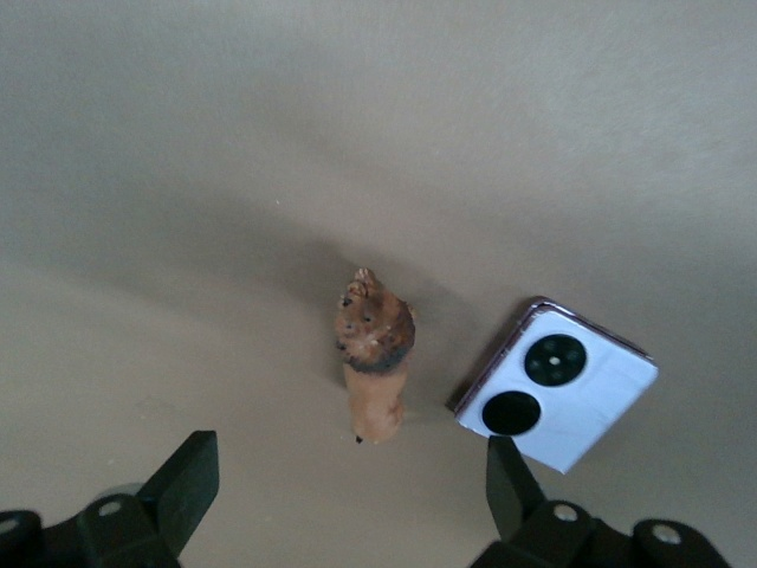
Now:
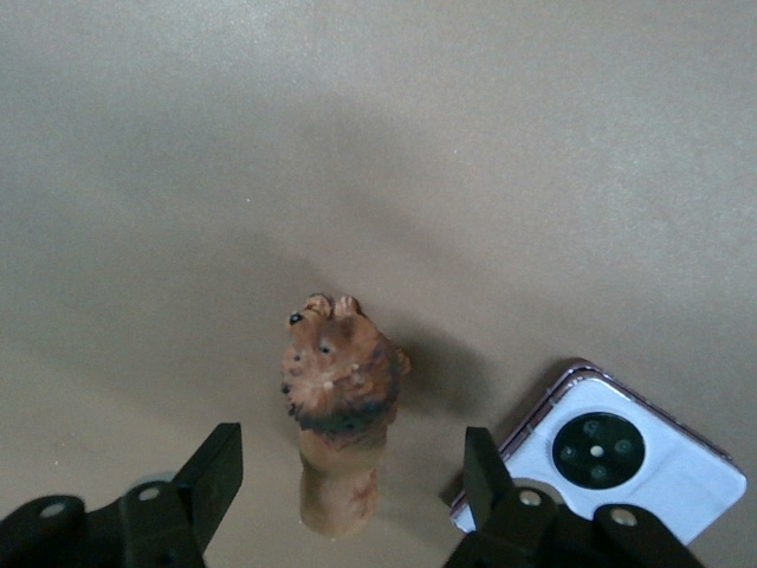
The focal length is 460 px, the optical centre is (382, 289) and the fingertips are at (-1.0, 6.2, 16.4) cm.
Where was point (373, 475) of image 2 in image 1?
[399, 395]
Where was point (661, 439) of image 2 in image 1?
[599, 347]
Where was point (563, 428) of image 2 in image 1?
[531, 348]
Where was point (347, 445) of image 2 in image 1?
[384, 378]
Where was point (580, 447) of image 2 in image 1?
[542, 359]
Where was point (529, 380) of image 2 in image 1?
[504, 314]
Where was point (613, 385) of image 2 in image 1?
[564, 314]
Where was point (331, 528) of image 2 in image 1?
[375, 434]
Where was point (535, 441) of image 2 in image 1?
[511, 359]
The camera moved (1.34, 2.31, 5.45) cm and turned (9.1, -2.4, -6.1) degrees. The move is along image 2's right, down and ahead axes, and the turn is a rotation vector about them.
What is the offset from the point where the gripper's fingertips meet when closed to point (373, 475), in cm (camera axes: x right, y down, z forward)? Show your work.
Same point in image 1: (399, 395)
Lens distortion: small
With the camera's turn undone = (399, 395) rotated by (-9.1, 2.4, 6.1) degrees = (404, 478)
Shift in x = 404 − 373 = 31 px
Pixels from centre = 404 − 382 = 22 px
Depth = (focal length × move right − pixels from centre × move ahead) ÷ shift = (460 × 1.34 − 22 × 5.45) ÷ 31 = (616.4 − 119.9) ÷ 31 = 496.5 ÷ 31 = 16.0 cm
Right of the camera = (x − centre x) × depth ÷ focal length = (373 − 382) × 16.0 ÷ 460 = -0.3 cm
Down from the camera = (y − centre y) × depth ÷ focal length = (475 − 289) × 16.0 ÷ 460 = 6.5 cm
From the fingertips = (right, down, depth) − fingertips = (-0.3, 6.5, 16.0) − (-1.0, 6.2, 16.4) = (0.7, 0.3, -0.4) cm
Is that point where the fingertips would close? yes
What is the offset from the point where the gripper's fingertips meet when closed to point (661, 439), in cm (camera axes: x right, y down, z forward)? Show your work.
Same point in image 1: (599, 347)
Lens distortion: small
With the camera's turn undone = (599, 347) rotated by (-9.1, 2.4, 6.1) degrees = (620, 451)
Shift in x = 620 − 661 = -41 px
Pixels from centre = 620 − 382 = 238 px
Depth = (focal length × move right − pixels from centre × move ahead) ÷ shift = (460 × 1.34 − 238 × 5.45) ÷ (-41) = (616.4 − 1297.1) ÷ (-41) = -680.7 ÷ (-41) = 16.6 cm
Right of the camera ≈ 10.2 cm
Down from the camera ≈ 5.5 cm
From the fingertips = (right, down, depth) − fingertips = (10.2, 5.5, 16.6) − (-1.0, 6.2, 16.4) = (11.2, -0.7, 0.2) cm
Is that point where the fingertips would close? no
